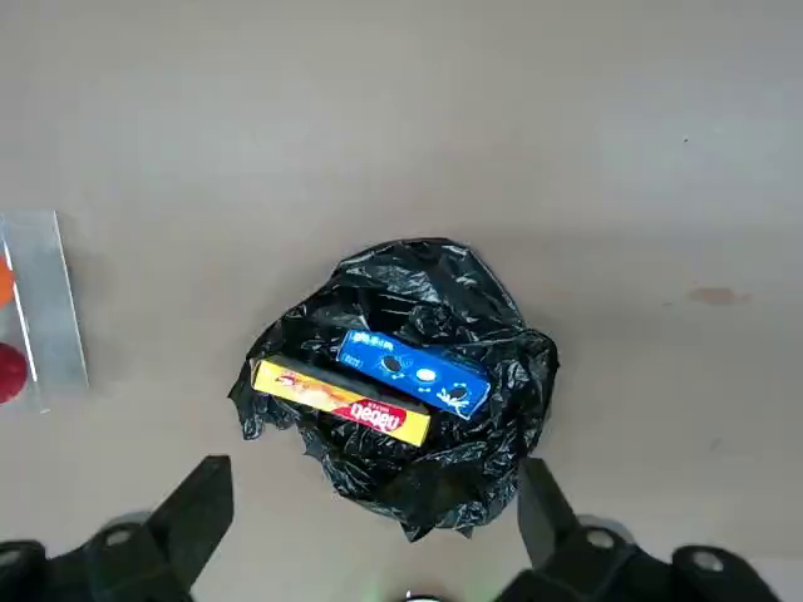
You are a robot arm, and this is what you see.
(1) After mirroring the image top-to-bottom, on which side of the gripper, right or left, would the yellow-and-red packet at (343, 400) sit?
Solution: Left
(2) If the yellow-and-red packet at (343, 400) switched sides relative to the gripper, would it end up on the camera's right?
Solution: Yes
